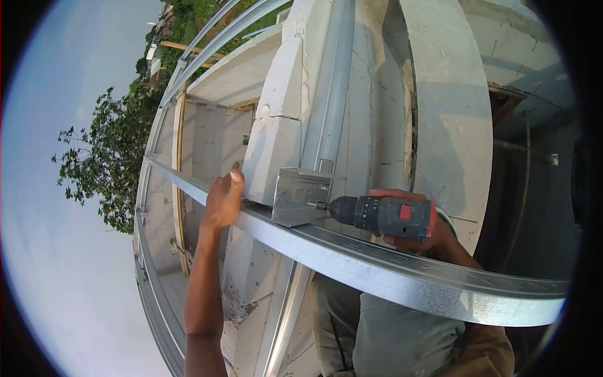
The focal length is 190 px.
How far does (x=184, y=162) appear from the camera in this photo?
264.4cm

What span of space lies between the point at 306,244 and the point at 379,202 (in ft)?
0.363

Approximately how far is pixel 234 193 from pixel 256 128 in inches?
5.55

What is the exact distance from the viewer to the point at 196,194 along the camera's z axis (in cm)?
44.9

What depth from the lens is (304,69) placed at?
0.339 metres

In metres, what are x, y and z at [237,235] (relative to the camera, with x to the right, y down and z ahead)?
(-0.100, 0.096, 0.333)

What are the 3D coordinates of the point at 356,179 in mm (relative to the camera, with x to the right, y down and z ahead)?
(199, -12, 575)

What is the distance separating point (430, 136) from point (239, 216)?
0.530 meters

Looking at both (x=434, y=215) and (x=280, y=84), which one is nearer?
(x=434, y=215)

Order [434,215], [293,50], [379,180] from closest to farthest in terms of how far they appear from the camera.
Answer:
[434,215] < [293,50] < [379,180]

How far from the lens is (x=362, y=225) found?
0.243 meters

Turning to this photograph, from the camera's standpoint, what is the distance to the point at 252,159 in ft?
1.117

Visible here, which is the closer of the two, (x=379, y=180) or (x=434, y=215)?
(x=434, y=215)

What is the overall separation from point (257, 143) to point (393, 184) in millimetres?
919

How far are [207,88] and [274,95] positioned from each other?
2.174m

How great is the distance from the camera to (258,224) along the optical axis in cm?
27.4

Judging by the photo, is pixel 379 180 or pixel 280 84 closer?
pixel 280 84

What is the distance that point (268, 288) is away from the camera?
347 mm

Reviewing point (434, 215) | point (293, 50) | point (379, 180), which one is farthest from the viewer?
point (379, 180)

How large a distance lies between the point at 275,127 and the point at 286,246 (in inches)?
7.60

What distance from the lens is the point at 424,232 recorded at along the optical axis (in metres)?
0.189

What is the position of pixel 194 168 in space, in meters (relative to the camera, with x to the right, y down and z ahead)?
(-1.563, -0.234, 2.778)

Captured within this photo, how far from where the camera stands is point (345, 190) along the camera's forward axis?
20.62 inches
